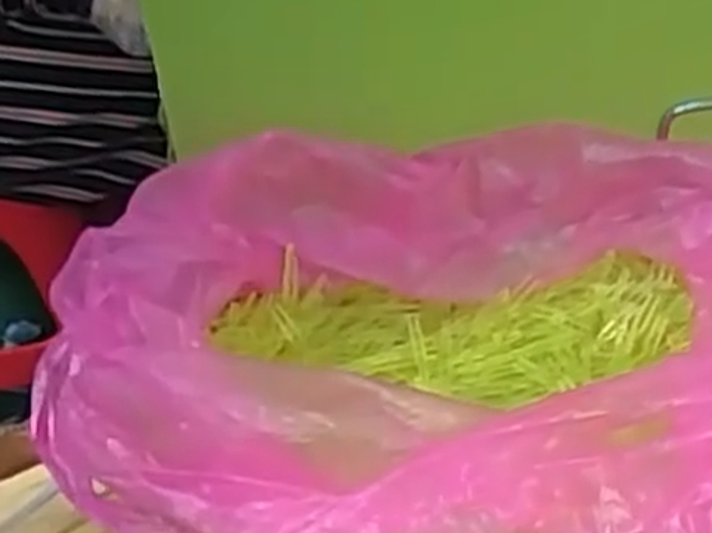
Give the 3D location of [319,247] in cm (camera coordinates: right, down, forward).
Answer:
(-1.5, -0.8, 48.7)

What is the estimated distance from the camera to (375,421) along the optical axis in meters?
0.407

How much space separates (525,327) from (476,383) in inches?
1.46

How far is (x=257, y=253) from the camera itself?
0.467 m

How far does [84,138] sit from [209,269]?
0.692 metres

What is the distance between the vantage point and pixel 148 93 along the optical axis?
107.0cm

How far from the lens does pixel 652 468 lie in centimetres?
40.2

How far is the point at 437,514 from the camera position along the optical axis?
0.407 meters

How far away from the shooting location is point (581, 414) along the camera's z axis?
39.8 cm

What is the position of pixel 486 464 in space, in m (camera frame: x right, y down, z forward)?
(0.050, 0.076, 0.405)

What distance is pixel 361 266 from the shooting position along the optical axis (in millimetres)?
496

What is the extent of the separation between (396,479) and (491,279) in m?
0.137

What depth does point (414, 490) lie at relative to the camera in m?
0.403

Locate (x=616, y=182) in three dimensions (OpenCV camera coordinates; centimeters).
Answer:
(11.7, -3.8, 47.8)

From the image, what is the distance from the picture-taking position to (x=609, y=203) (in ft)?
1.599

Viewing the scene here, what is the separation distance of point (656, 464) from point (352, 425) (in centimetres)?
11.9
